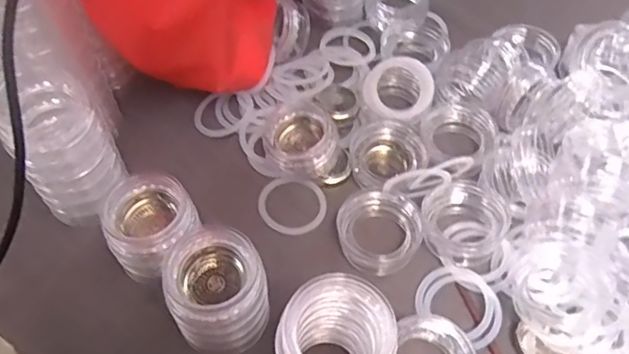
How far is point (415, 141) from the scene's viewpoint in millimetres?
480

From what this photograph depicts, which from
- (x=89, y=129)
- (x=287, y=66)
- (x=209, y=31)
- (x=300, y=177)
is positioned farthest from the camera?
(x=287, y=66)

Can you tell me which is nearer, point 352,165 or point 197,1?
point 197,1

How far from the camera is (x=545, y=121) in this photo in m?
0.465

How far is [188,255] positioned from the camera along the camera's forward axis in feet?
1.217

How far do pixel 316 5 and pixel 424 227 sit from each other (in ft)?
0.947

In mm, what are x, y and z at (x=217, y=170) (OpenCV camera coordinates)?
(-90, -6, 498)

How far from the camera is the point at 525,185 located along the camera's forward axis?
1.432ft

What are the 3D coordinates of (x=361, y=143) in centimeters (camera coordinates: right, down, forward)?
(4.3, -3.1, 49.8)

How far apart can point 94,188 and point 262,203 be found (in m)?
0.139

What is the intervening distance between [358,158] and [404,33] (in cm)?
15.8

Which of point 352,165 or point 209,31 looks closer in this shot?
point 209,31

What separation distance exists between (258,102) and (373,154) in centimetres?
12.4

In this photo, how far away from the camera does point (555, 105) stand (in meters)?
0.464

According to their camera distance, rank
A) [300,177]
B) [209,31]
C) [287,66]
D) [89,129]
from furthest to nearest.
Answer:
[287,66], [300,177], [209,31], [89,129]

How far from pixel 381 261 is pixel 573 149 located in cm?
19.1

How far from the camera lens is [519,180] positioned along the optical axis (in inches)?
17.23

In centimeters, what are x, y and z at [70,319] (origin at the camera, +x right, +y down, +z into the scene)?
(-20.8, 12.1, 45.9)

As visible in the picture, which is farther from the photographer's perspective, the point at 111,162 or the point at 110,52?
the point at 110,52

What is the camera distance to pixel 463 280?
1.416 feet

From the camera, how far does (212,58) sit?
1.483 feet

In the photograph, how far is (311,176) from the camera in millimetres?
476

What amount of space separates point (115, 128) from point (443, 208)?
0.998ft
